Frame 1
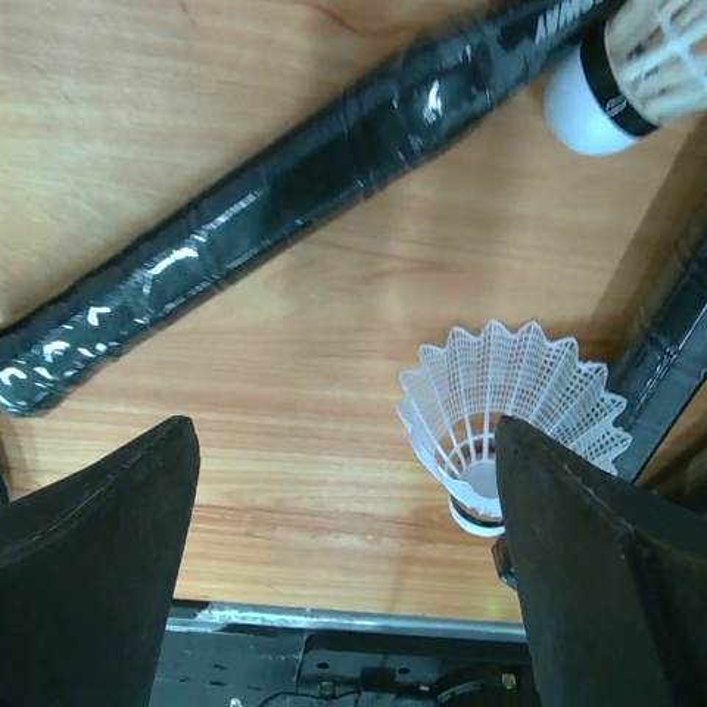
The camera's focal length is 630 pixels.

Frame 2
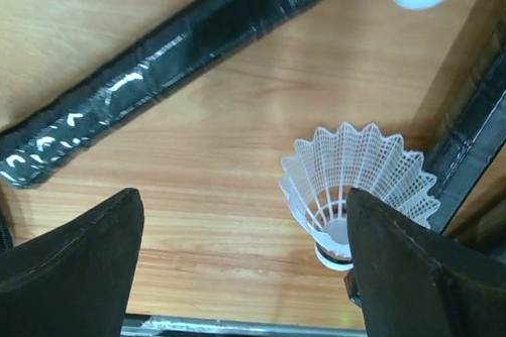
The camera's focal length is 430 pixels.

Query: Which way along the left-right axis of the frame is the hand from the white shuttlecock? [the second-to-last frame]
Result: left
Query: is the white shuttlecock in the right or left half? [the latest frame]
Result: right
